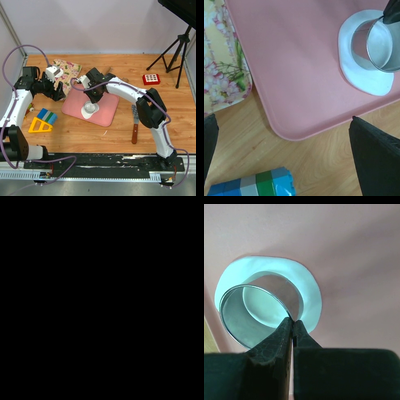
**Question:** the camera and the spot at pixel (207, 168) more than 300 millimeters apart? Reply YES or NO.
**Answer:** NO

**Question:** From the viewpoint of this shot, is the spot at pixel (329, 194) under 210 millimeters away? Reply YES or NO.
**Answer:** NO

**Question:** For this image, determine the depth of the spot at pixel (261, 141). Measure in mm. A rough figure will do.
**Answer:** 293 millimeters

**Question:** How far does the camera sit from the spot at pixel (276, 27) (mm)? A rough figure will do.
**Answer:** 290 millimeters

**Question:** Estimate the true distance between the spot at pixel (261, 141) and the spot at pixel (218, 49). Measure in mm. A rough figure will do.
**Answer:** 129 millimeters

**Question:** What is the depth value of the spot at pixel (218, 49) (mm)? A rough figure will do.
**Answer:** 276 millimeters

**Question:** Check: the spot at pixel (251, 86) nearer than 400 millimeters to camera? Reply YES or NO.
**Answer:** YES

